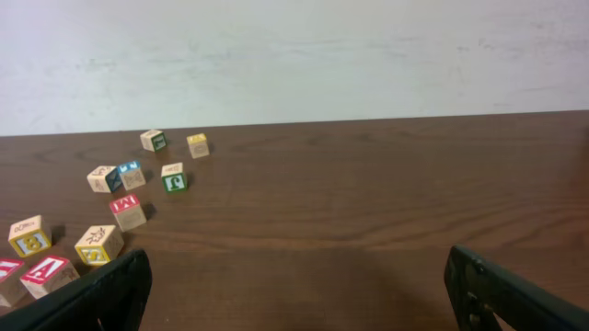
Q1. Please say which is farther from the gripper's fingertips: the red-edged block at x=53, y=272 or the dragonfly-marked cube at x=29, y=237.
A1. dragonfly-marked cube

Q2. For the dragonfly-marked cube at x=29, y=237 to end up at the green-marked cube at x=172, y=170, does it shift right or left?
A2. right

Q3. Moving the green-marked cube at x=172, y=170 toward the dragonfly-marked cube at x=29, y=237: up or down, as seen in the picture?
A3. down

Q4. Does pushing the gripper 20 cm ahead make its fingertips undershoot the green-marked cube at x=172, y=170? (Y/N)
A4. Y.

